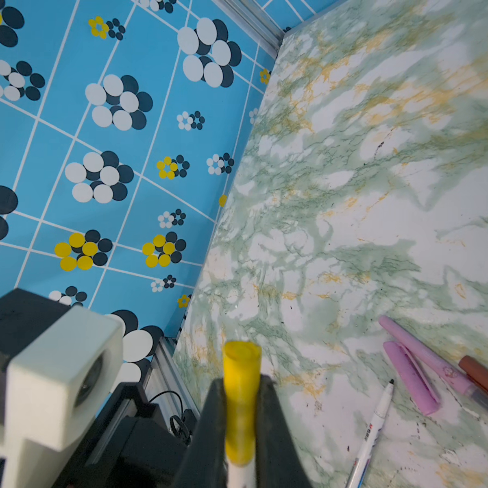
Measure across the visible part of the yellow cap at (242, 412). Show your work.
Physical size: about 4.2 cm
Opposite edges: (242, 341), (242, 465)
Apparent size = 465 - 341 = 124 px
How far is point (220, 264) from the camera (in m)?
0.546
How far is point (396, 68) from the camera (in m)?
0.343
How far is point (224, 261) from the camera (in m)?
0.540
